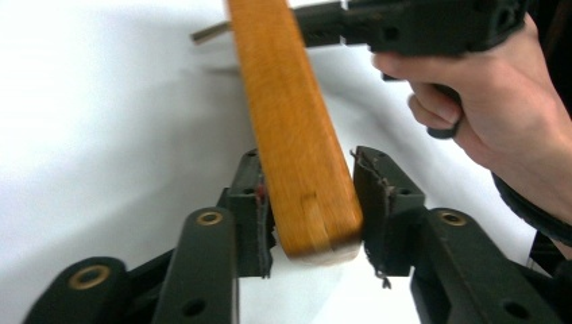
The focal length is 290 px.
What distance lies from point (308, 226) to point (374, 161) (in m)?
0.03

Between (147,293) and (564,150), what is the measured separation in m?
0.21

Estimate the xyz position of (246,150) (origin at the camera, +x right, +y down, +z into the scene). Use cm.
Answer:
(-2.5, -0.7, 19.2)

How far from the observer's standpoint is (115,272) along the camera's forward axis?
0.06 m

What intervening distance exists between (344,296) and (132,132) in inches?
6.12

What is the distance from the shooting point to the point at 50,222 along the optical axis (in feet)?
0.42

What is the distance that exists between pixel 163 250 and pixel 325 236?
0.10m

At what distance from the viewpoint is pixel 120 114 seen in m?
0.17

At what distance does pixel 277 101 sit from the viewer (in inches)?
3.61

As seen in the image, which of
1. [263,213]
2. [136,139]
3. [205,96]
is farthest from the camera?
[205,96]

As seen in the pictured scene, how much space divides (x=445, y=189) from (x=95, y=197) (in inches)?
10.96

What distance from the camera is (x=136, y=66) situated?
0.18 metres

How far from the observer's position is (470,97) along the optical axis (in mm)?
162

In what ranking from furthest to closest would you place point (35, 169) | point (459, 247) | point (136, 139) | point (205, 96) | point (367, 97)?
point (367, 97), point (205, 96), point (136, 139), point (35, 169), point (459, 247)

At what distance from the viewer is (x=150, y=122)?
0.17m

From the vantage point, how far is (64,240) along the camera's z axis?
127 mm

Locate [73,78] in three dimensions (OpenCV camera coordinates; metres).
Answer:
(-0.118, -0.046, 0.161)

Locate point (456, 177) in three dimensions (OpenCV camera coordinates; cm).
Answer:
(17.3, 1.6, 29.2)

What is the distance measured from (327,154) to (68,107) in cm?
14.7

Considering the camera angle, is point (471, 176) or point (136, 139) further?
point (471, 176)

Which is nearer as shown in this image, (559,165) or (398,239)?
(398,239)

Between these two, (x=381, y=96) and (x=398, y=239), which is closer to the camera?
(x=398, y=239)

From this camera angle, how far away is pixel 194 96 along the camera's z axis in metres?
0.19
